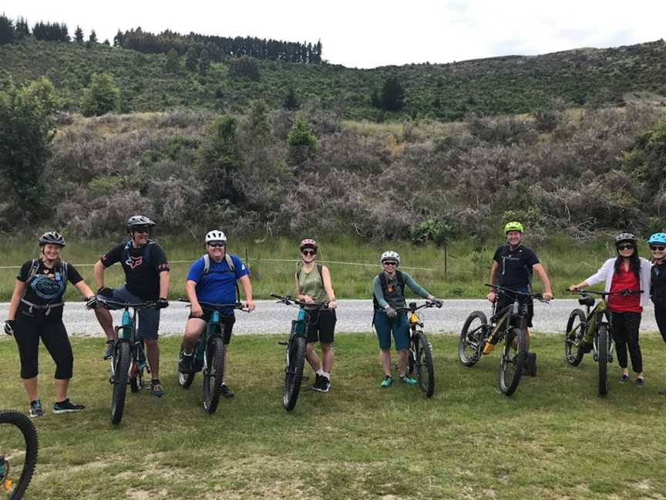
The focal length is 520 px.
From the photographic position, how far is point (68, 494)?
3830 millimetres

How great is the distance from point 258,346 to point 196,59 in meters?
64.8

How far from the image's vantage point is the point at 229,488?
3914 millimetres

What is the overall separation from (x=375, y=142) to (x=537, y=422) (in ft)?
95.9

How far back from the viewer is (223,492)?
3.86m

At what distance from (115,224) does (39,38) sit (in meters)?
66.1

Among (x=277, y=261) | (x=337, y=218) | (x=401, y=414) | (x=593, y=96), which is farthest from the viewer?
(x=593, y=96)

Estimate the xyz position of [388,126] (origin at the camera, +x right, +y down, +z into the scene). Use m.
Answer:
(3.90, -8.63, 36.38)

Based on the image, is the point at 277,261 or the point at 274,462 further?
the point at 277,261

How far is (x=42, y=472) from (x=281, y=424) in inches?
84.9

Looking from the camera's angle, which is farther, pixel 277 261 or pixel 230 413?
pixel 277 261

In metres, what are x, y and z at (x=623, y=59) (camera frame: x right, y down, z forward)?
(27.99, -18.35, 50.16)

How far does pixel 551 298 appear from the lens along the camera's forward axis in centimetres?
689

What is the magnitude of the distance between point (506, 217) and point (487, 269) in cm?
666

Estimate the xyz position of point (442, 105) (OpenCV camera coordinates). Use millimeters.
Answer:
(9268, -12281, 44312)

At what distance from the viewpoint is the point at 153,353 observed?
6262 millimetres

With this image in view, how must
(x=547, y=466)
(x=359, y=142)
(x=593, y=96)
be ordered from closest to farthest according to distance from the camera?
(x=547, y=466) < (x=359, y=142) < (x=593, y=96)

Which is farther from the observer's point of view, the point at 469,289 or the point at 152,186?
the point at 152,186

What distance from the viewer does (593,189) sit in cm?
2459

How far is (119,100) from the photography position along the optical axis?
43.9m

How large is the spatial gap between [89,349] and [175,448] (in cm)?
524

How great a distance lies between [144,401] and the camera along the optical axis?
6.04 m

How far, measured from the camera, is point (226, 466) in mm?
4324
